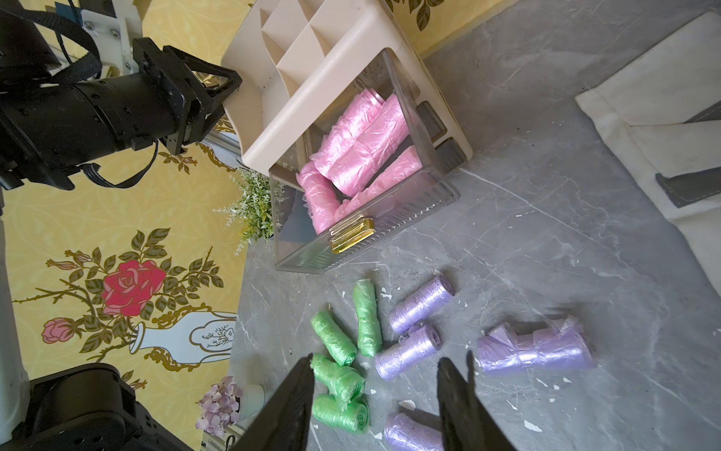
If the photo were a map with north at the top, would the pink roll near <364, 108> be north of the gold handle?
Yes
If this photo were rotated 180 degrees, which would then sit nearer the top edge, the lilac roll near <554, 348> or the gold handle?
The lilac roll
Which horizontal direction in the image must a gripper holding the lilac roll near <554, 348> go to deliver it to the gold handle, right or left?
Left
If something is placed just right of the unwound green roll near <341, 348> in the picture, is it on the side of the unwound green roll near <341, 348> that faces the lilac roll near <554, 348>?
Yes
